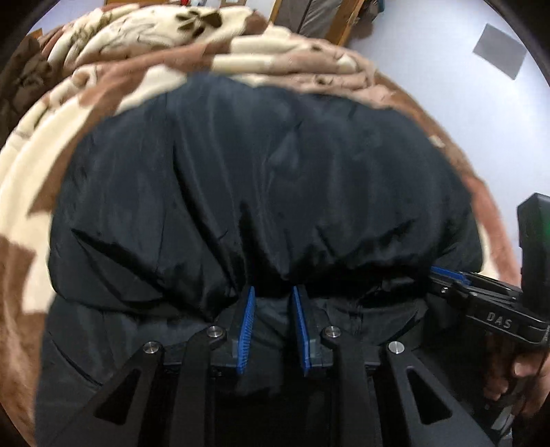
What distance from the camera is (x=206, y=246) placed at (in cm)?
9.8

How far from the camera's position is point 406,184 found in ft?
0.34

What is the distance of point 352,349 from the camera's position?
0.207 ft

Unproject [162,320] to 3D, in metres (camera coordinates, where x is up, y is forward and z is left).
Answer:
(-0.046, 0.098, 0.059)

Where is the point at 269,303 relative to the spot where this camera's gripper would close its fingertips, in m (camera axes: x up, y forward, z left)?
(-0.002, -0.019, 0.001)

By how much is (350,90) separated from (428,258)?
54.0cm

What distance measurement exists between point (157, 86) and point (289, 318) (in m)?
0.39

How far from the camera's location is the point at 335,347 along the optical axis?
66 mm

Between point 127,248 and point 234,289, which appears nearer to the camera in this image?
point 127,248

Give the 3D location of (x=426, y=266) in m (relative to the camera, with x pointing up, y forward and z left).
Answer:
(-0.020, 0.111, -0.102)

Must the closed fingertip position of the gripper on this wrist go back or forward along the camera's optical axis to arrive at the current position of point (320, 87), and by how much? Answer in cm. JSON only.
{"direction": "forward", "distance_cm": 25.8}

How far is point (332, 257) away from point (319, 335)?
0.04 meters

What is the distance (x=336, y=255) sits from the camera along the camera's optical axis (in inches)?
3.93

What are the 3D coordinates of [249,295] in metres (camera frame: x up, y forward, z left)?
(-0.029, 0.099, 0.011)

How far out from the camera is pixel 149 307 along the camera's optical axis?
0.10m

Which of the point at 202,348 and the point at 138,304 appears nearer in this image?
the point at 202,348

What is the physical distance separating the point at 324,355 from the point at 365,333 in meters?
0.07

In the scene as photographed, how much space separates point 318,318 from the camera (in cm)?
8.4

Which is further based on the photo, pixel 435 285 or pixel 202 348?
pixel 435 285

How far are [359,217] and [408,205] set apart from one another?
35 mm

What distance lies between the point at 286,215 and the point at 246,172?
0.03 m

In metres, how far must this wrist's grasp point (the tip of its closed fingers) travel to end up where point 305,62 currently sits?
0.51

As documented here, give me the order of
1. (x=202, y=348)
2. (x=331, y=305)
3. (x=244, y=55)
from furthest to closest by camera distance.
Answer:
(x=244, y=55) > (x=331, y=305) > (x=202, y=348)

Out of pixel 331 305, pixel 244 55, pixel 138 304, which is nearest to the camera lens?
pixel 138 304

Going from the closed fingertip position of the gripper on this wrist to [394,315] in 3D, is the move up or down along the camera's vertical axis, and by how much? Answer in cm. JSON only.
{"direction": "down", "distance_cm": 2.0}

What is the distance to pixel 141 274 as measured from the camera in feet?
0.29

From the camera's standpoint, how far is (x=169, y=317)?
9.9 cm
